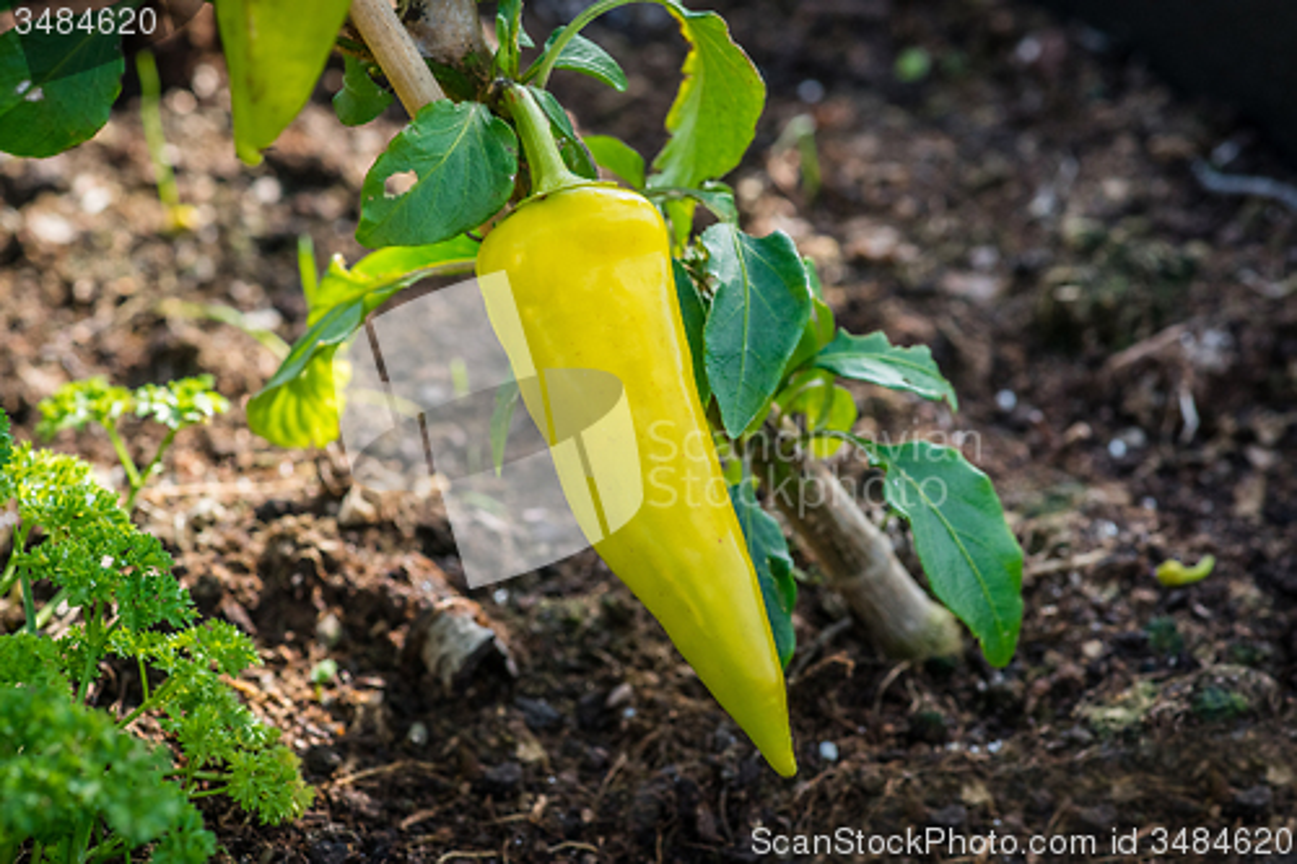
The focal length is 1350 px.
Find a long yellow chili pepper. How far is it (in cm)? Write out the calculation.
Pixel: (665, 437)
Endpoints: (509, 94), (784, 774)
Span in pixels = √((784 - 509)² + (774 - 94)²) = 734 px
Real span ≈ 13.7 cm
Depth = focal length · real span / span in pixels = 1350 · 13.7 / 734 = 25.2 cm
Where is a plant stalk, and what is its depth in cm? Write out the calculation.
Pixel: (854, 556)
Endpoints: (761, 444), (940, 655)
Span in pixels = √((940 - 761)² + (655 - 444)²) = 277 px
Real span ≈ 6.8 cm
Depth = focal length · real span / span in pixels = 1350 · 6.8 / 277 = 33.1 cm
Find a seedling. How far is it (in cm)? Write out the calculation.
Pixel: (133, 403)
Endpoints: (42, 419), (229, 406)
Span in pixels = √((229 - 42)² + (419 - 406)²) = 187 px
Real span ≈ 4.5 cm
Depth = focal length · real span / span in pixels = 1350 · 4.5 / 187 = 32.5 cm
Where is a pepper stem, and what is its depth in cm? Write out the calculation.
Pixel: (538, 144)
Endpoints: (512, 86), (559, 190)
Span in pixels = √((559 - 512)² + (190 - 86)²) = 114 px
Real span ≈ 2.1 cm
Depth = focal length · real span / span in pixels = 1350 · 2.1 / 114 = 24.9 cm
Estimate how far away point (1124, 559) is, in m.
0.372
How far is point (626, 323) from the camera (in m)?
0.248
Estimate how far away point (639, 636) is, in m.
0.362
